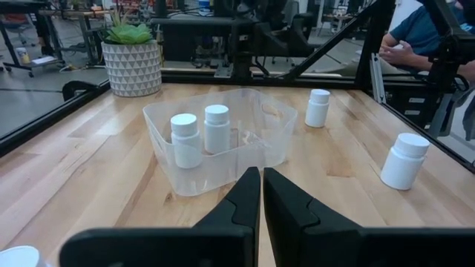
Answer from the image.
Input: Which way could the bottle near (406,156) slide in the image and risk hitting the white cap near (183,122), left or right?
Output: Left.
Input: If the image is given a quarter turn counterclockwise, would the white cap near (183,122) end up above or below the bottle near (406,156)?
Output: Below.
